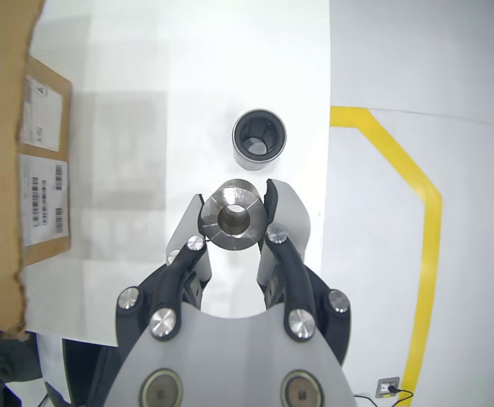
Query: will need to grip the hollow metal cylinder at (234, 219), how wide is it
In centimetres, please.
Result: 3.8 centimeters
